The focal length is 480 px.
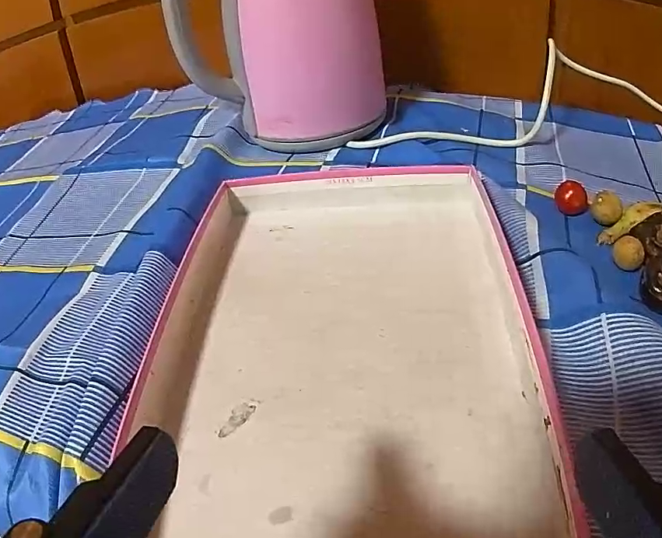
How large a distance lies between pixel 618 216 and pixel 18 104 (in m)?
1.029

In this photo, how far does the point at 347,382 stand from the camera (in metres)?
0.234

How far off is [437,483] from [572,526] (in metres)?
0.062

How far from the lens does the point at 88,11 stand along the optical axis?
2.057 ft

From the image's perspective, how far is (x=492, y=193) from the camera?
0.333 m

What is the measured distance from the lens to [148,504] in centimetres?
8.8

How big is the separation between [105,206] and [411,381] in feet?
1.124

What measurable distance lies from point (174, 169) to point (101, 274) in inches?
6.13

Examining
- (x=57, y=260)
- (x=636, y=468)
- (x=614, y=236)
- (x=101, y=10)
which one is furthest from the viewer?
(x=101, y=10)

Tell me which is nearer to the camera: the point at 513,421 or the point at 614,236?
the point at 513,421

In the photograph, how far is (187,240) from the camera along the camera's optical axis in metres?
0.329

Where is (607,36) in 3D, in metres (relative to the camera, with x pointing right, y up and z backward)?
(0.312, 0.276, -0.441)

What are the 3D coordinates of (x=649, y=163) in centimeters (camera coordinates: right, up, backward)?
(31.2, 10.9, -39.0)

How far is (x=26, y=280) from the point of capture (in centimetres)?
35.1

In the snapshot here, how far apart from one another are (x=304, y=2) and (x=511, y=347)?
312mm

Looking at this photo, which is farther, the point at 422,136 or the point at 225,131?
the point at 225,131

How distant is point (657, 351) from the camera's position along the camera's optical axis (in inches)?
7.73

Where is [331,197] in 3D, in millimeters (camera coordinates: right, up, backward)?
(0, 53, -349)

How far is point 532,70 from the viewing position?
0.501 meters

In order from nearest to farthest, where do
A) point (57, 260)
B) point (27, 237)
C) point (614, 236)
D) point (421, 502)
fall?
point (421, 502) → point (614, 236) → point (57, 260) → point (27, 237)

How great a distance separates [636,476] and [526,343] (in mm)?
143

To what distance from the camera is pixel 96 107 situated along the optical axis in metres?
0.682

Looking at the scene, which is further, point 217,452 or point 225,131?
point 225,131
